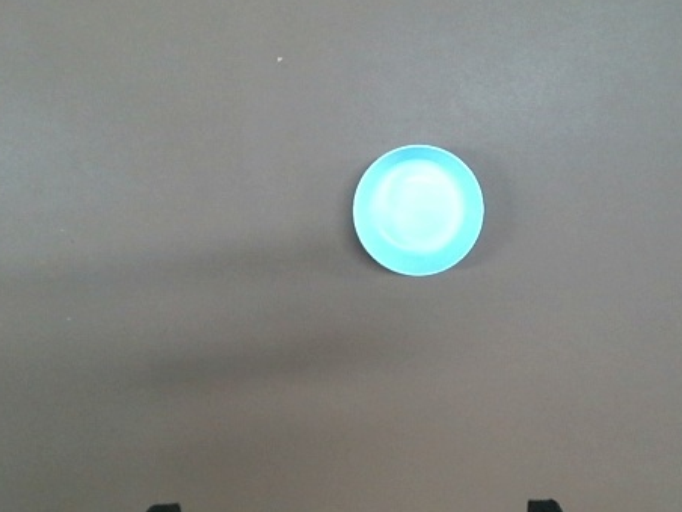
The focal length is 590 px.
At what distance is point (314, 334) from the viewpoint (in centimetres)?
60.7

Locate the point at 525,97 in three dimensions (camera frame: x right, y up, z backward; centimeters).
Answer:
(17.5, 15.0, -54.9)

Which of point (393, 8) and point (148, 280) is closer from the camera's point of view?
point (393, 8)

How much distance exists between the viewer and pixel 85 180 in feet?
1.992

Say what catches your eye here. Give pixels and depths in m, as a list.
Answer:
- blue bowl [420, 213]: 0.566 m

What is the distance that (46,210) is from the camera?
617mm

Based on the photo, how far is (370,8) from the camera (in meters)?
0.552

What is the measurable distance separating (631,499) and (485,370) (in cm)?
22.4

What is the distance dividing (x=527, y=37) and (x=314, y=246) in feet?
0.926

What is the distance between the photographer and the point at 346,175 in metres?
0.579

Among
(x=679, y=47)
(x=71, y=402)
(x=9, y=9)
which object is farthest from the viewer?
(x=71, y=402)

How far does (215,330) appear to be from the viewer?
61.7 centimetres

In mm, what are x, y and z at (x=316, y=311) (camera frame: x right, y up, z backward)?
(-25, -58, -603)

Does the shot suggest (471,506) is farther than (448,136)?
Yes

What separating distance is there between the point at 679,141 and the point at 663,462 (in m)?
0.338

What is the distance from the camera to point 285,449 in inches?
24.70

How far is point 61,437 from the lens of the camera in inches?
25.74

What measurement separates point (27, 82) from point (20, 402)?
333 mm
